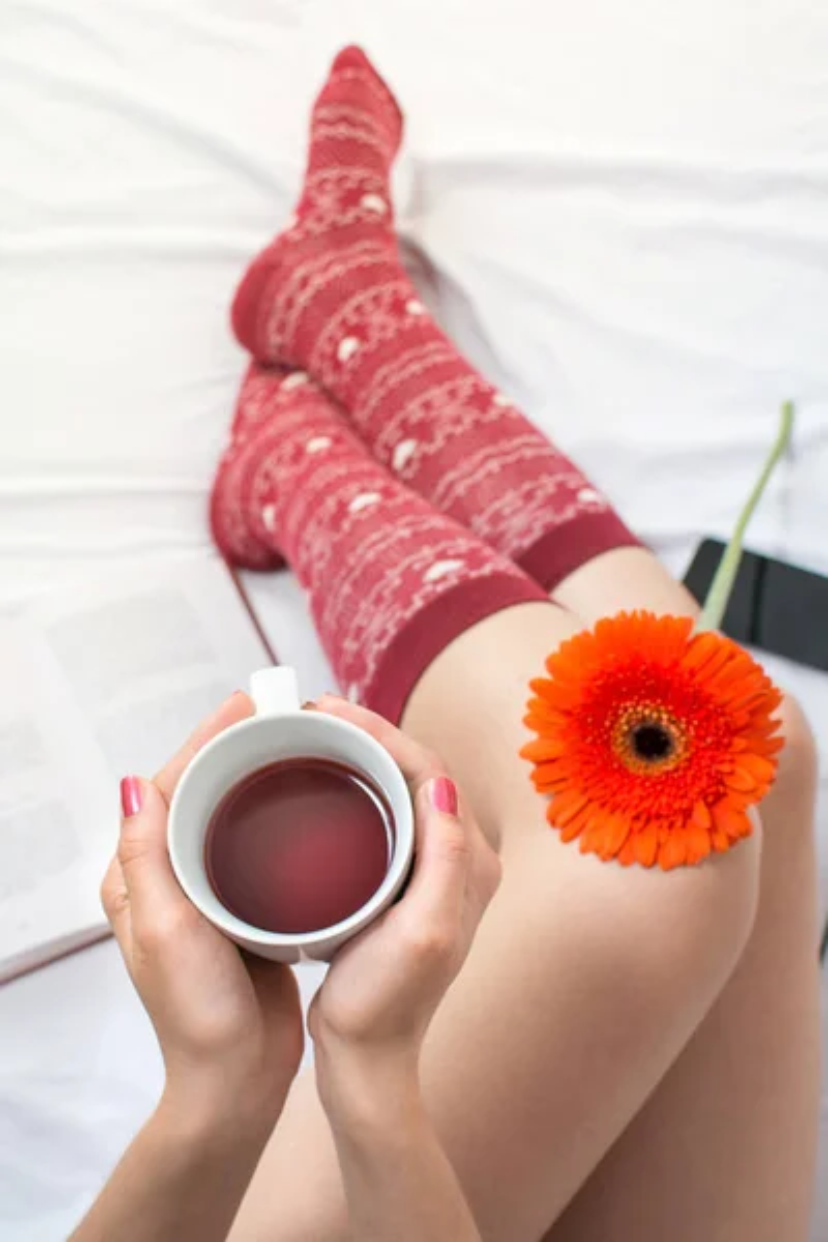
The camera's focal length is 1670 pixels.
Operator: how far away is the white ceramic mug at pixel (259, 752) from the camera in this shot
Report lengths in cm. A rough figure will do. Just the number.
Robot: 64
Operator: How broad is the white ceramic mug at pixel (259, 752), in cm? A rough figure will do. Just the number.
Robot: 9
